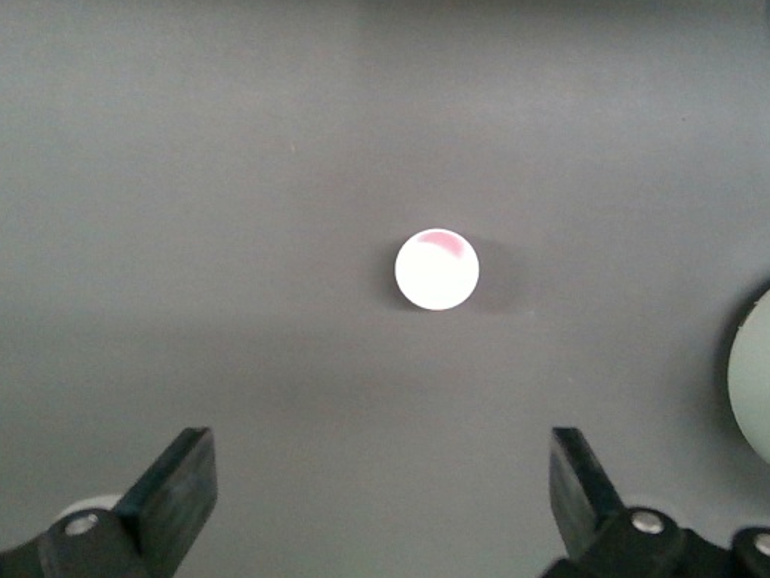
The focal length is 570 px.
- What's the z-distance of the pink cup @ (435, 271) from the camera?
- about 57.9 cm
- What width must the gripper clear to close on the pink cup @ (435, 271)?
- about 8.4 cm
